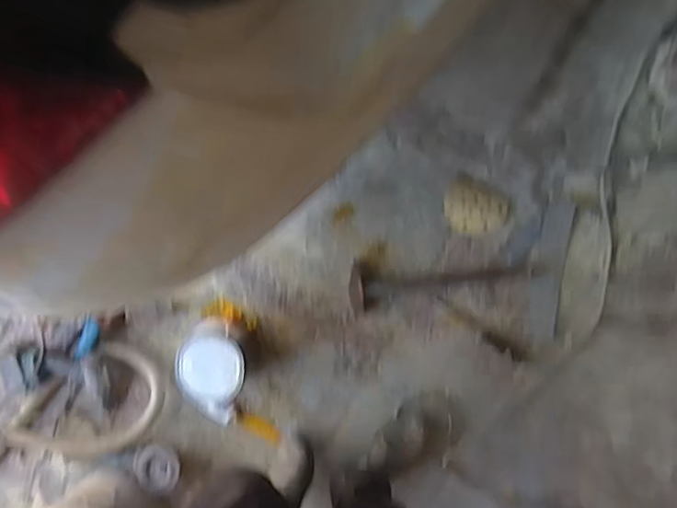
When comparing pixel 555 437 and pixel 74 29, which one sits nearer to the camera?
pixel 74 29

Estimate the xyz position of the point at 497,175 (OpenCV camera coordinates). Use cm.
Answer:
(35.4, -17.5, 119.1)

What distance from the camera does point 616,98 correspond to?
1190 mm

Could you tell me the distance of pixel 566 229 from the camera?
3.891ft

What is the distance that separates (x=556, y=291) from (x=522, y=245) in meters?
0.127

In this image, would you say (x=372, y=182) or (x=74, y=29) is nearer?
(x=74, y=29)

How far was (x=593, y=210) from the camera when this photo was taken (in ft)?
3.887

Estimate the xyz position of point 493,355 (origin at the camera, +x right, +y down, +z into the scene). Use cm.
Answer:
(34.7, 22.7, 119.5)

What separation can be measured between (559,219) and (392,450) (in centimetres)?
62.8

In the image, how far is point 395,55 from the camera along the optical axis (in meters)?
0.514

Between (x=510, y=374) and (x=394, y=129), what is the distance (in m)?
0.605

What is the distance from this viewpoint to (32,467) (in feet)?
4.153

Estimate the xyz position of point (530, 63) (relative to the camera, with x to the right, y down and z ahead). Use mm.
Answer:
(414, -412, 1153)

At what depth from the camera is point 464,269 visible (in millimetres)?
1198

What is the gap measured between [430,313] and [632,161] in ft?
1.856

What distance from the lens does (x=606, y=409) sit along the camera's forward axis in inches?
46.59

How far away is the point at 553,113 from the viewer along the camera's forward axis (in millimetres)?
1194

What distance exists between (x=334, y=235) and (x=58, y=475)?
2.875ft

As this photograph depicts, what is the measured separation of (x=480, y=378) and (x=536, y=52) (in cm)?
72.2

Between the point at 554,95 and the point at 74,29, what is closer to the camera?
the point at 74,29

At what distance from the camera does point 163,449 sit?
1185mm
